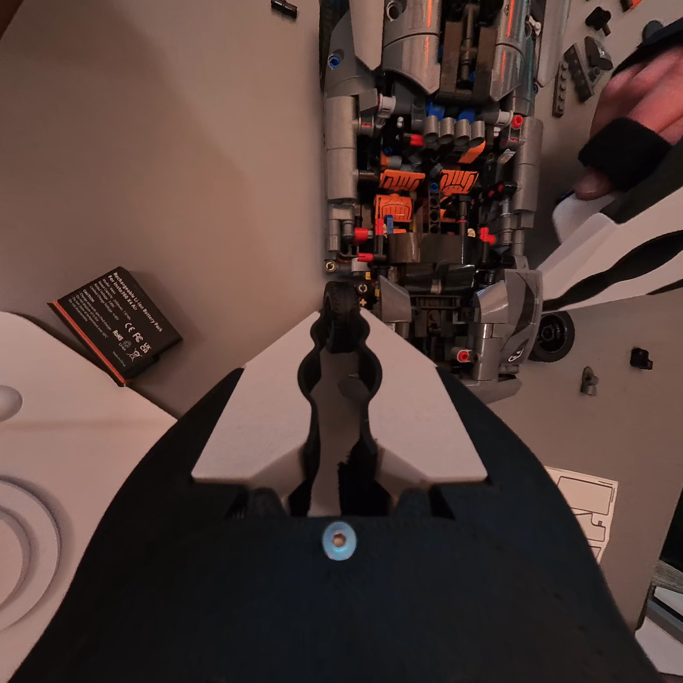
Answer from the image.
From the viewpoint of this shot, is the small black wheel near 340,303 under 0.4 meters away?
Yes.
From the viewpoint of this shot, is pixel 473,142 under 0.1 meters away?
No.
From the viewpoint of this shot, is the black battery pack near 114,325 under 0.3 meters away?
Yes.
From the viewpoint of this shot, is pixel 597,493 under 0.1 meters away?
No.
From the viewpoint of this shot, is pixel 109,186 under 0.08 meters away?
No.
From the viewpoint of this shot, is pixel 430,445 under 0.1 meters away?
Yes.
